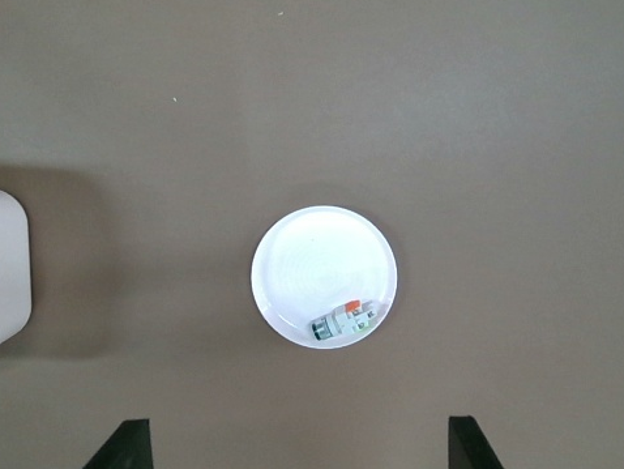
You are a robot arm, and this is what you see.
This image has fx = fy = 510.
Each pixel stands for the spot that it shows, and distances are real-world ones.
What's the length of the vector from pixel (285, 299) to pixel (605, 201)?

Approx. 425mm

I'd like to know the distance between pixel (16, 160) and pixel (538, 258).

Approx. 683mm

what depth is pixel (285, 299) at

Approx. 658mm

